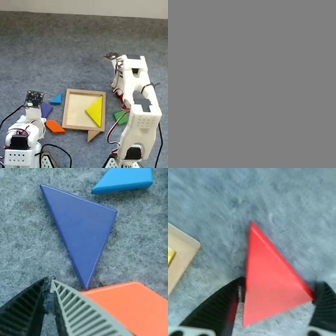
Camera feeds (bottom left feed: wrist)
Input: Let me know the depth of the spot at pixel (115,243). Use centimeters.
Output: I'd estimate 13.6 cm.
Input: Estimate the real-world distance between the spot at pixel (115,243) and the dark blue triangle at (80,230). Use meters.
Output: Roughly 0.024 m in a straight line.
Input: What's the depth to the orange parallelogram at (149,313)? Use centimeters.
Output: Looks like 12.3 cm.
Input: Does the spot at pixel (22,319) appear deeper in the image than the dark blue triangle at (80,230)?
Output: no
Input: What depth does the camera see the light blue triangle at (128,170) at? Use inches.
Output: 5.1 in or so.
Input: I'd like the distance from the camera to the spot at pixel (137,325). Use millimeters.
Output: That's 123 mm.
